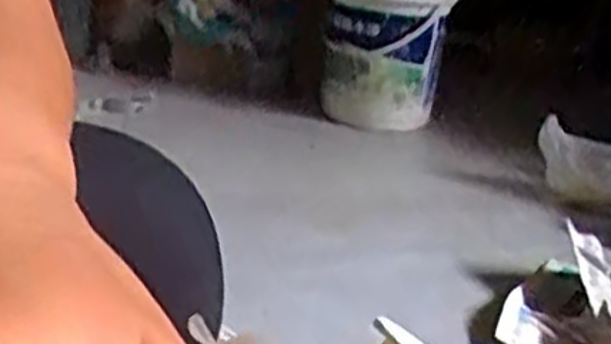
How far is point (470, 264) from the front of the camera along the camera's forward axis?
148.8 cm

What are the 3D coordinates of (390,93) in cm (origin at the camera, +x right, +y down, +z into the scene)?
(16.6, -15.3, 187.6)

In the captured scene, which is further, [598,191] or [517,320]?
[598,191]

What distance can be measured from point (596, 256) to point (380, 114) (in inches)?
26.42

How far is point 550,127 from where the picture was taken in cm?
168.2

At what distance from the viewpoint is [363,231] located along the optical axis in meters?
1.736

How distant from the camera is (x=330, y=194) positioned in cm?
182.6

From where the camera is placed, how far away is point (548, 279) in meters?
1.390

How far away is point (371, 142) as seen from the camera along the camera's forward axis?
6.130 ft

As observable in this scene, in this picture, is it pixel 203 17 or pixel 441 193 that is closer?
pixel 441 193

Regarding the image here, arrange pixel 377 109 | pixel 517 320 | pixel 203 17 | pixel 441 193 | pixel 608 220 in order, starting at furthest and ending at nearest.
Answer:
pixel 203 17, pixel 377 109, pixel 441 193, pixel 608 220, pixel 517 320

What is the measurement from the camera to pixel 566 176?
1622mm

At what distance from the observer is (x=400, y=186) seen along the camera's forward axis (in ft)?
5.735

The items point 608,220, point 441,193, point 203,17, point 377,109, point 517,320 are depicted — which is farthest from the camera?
point 203,17

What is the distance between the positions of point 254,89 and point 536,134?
1.977 feet

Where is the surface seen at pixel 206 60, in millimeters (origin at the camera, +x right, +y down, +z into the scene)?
(-214, -240, 2085)

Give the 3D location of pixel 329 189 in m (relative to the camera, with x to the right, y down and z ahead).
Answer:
(0.045, 0.033, 1.831)

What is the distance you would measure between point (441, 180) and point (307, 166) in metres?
0.301

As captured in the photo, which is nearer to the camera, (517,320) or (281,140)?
(517,320)

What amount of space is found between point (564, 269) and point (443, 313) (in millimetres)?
211

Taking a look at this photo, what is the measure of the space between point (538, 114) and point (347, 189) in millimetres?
379

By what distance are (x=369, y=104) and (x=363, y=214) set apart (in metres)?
0.245

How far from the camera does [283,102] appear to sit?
6.522 ft
